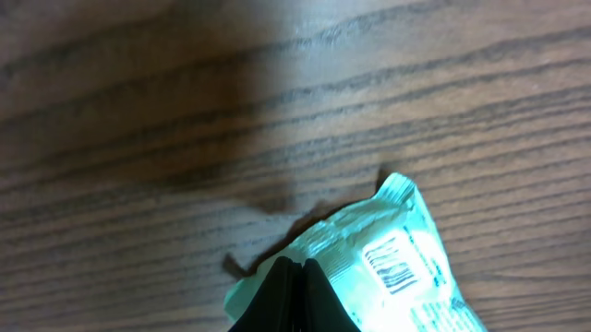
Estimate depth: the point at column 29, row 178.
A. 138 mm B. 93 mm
B
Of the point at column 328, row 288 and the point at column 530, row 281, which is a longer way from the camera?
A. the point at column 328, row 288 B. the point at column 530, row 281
B
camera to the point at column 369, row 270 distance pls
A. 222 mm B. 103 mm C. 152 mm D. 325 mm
B
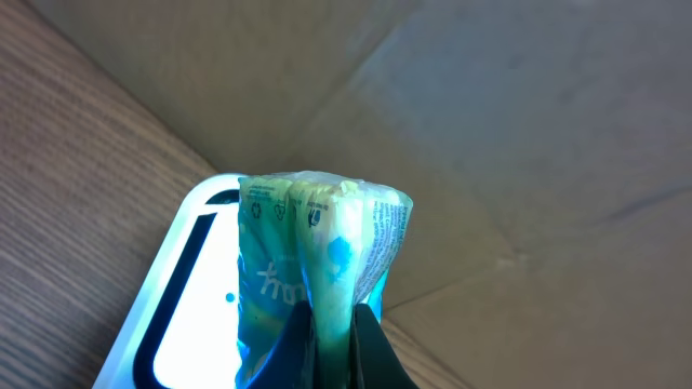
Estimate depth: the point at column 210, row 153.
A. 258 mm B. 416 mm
A
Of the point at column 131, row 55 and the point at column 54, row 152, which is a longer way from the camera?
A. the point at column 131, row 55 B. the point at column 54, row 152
A
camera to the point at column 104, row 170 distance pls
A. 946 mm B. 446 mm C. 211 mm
C
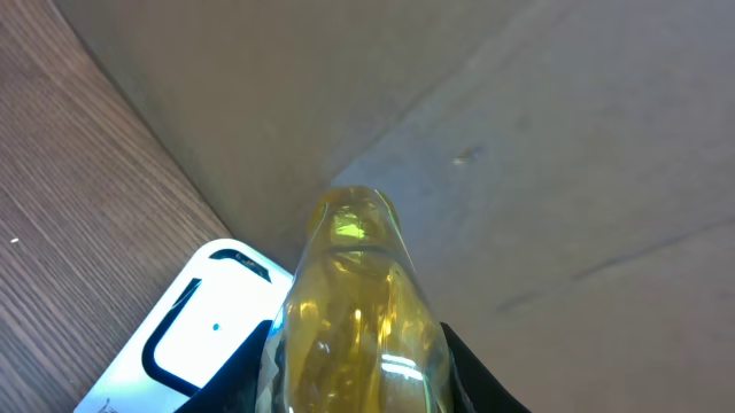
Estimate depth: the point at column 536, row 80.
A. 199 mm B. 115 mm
A
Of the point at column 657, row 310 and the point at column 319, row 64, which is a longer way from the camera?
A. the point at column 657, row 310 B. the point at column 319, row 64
B
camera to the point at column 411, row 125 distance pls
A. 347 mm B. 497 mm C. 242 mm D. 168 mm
C
